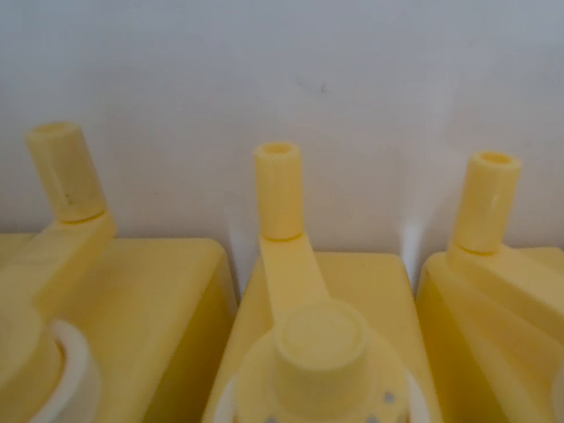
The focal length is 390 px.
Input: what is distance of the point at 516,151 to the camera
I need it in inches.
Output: Around 4.1in.
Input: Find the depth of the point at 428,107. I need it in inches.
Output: Around 4.0in.
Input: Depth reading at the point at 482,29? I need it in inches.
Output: Around 3.7in.
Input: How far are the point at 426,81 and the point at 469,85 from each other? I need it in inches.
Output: Around 0.5in.
